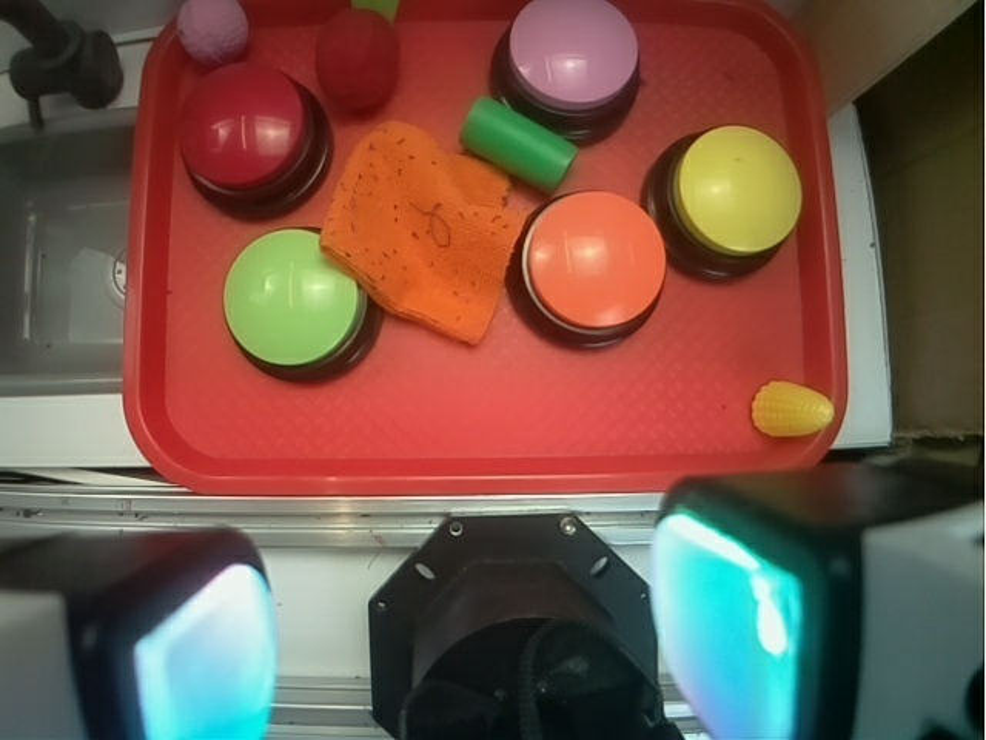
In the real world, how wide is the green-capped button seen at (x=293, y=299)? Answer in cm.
Approximately 6.1 cm.
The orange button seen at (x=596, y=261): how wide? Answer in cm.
Approximately 7.3 cm.
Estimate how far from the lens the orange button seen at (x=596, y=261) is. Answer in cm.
Approximately 25.6 cm.
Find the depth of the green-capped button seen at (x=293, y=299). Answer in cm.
Approximately 25.2 cm.
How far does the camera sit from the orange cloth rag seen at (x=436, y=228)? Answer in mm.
Approximately 262 mm.
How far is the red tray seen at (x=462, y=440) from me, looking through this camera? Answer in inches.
Approximately 11.3 in.
